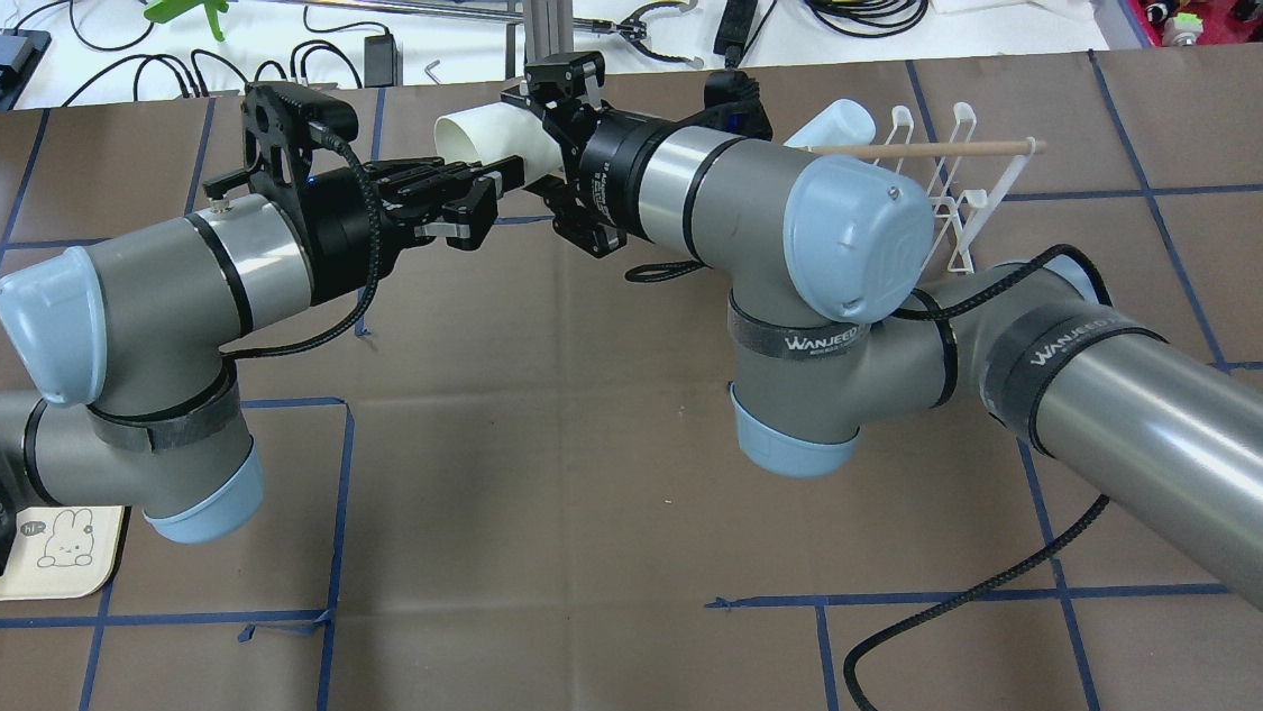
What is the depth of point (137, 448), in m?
0.45
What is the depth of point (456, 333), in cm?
92.7
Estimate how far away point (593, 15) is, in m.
1.24
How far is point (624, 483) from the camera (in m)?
0.83
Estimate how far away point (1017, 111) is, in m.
1.01
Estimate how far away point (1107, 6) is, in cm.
118.7
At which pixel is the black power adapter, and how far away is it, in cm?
(383, 55), 121.7 cm
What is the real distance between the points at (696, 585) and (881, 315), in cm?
45.4
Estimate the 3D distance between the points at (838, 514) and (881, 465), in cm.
7.4
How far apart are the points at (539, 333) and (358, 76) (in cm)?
55.2
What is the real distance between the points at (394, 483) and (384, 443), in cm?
4.9
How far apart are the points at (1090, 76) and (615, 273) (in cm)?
69.5
